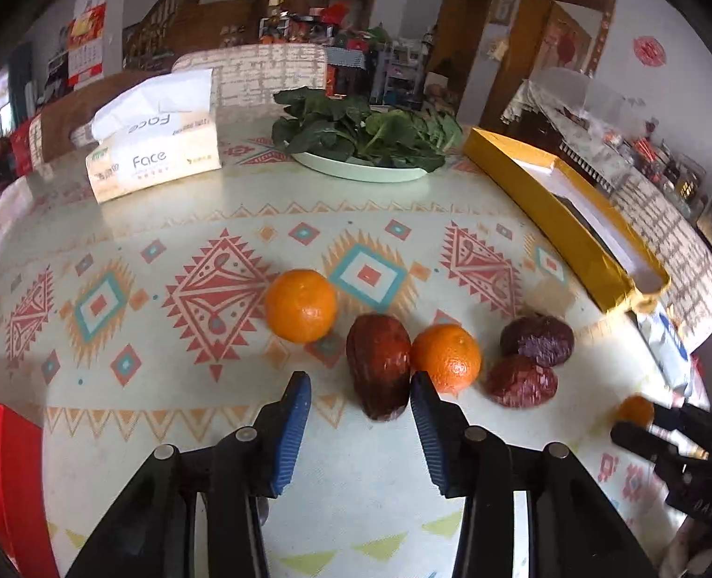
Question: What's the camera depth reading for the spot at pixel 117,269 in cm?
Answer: 15.2 cm

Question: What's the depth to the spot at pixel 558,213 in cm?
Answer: 23.5 cm

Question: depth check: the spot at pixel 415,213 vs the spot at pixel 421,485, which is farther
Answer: the spot at pixel 415,213

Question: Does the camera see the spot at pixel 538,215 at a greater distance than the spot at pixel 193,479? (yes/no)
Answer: yes

